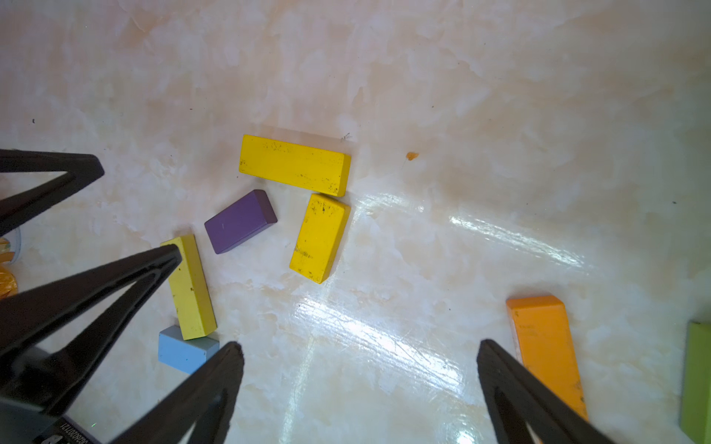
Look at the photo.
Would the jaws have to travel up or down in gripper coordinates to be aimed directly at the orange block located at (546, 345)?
Down

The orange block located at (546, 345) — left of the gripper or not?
No

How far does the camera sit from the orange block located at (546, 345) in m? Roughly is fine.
0.15m

